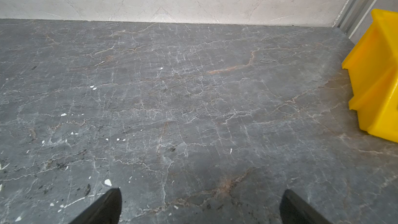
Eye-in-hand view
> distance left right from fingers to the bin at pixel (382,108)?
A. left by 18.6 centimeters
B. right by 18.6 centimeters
B
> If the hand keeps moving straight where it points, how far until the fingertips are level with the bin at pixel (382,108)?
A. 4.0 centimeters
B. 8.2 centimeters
B
